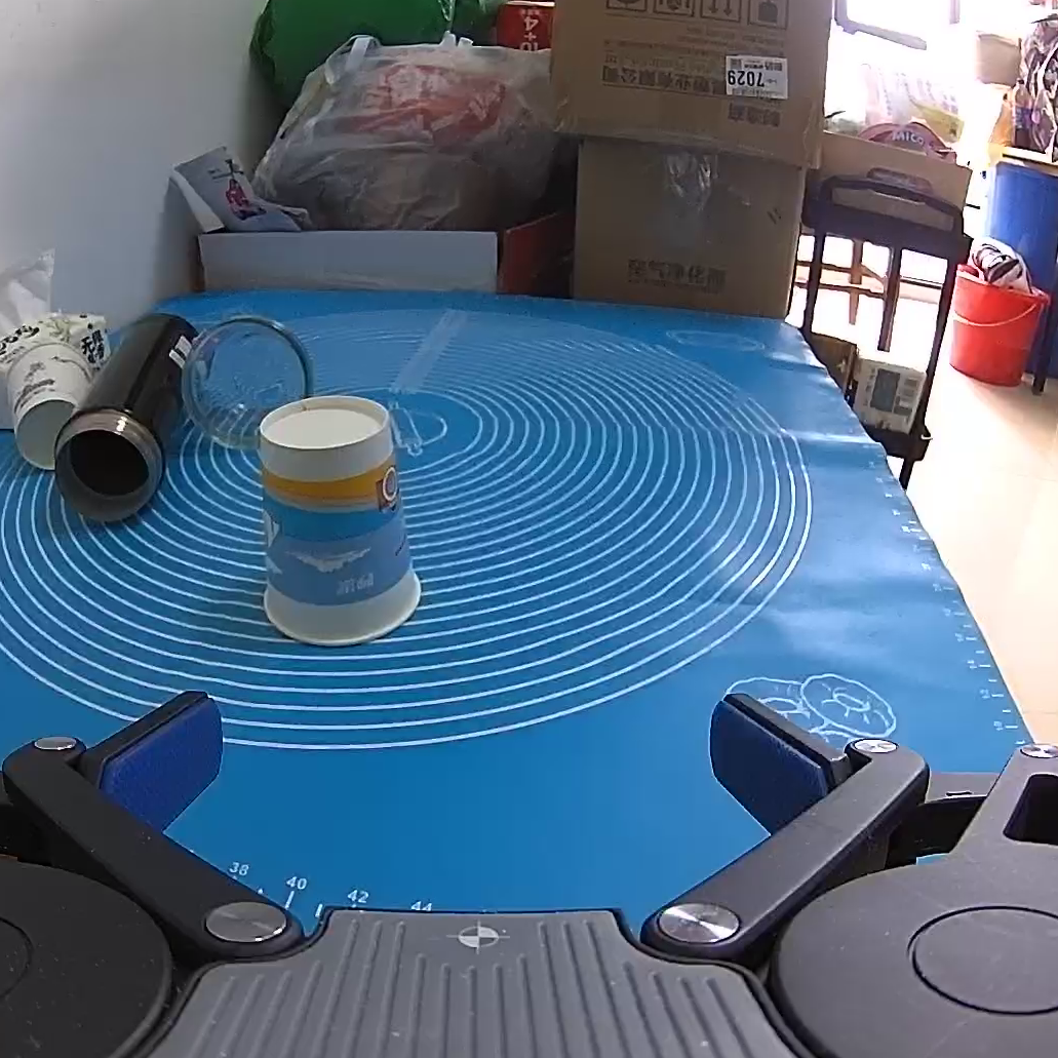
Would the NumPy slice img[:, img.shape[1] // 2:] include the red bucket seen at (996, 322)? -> Yes.
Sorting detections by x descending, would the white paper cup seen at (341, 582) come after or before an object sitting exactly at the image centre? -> After.
